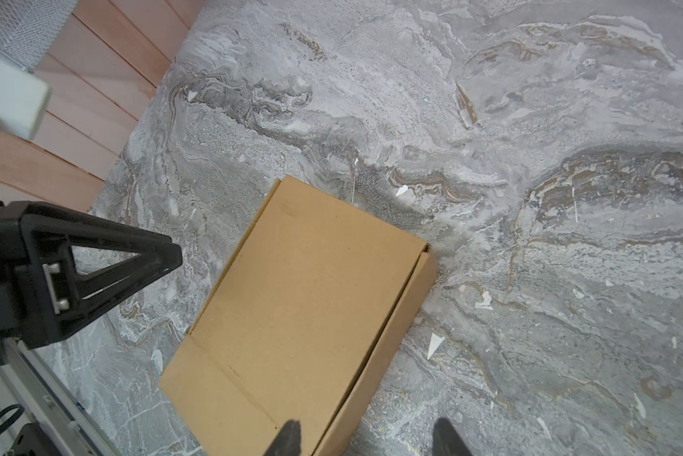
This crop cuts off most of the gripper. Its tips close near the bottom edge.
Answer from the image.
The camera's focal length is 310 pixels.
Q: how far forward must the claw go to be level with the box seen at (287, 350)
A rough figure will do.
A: 11 centimetres.
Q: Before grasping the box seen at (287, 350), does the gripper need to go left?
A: Yes.
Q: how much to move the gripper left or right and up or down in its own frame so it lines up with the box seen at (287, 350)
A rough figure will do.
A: 5 centimetres to the left, 7 centimetres down.
